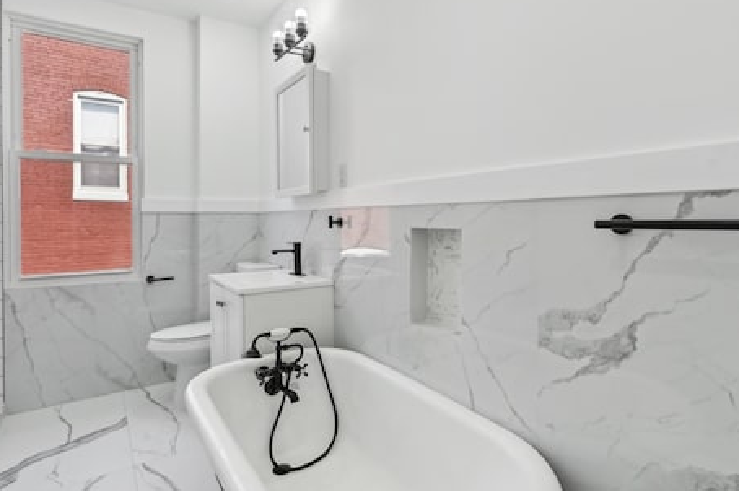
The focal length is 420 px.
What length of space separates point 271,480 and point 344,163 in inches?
56.6

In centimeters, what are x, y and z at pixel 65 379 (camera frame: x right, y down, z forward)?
(-197, 86, 279)

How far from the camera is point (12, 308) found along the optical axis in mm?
2627

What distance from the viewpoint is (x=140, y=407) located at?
2.78 meters

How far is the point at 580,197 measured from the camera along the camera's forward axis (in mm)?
1109

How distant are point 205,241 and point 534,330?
2.56m

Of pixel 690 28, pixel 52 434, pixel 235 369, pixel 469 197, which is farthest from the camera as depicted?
pixel 52 434

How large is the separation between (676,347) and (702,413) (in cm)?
14

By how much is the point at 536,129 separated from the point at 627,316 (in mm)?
571

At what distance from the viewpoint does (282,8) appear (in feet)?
9.16

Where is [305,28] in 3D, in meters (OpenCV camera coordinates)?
(-0.36, -1.22, 2.26)

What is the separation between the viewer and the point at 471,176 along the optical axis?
1.42m

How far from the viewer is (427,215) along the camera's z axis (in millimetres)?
1641

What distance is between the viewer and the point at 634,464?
1.03 metres

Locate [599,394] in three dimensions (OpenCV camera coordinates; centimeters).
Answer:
(59, 38, 109)

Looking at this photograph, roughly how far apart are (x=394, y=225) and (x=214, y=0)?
2179 millimetres

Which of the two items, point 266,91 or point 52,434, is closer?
point 52,434

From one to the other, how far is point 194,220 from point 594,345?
284cm

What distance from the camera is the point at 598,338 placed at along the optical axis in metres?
1.08

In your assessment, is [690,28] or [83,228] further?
[83,228]

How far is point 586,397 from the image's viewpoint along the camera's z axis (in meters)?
1.12

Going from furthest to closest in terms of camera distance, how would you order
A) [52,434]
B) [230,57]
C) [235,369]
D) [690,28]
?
1. [230,57]
2. [52,434]
3. [235,369]
4. [690,28]

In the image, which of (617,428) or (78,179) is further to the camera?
(78,179)
